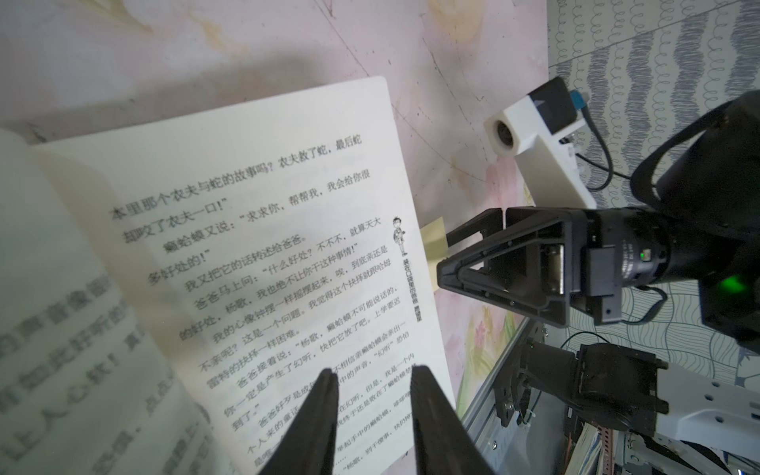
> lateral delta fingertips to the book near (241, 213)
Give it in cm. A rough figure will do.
Left by 5 cm
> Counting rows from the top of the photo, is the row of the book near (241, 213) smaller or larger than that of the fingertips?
Smaller
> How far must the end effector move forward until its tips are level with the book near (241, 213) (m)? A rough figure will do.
0.04 m
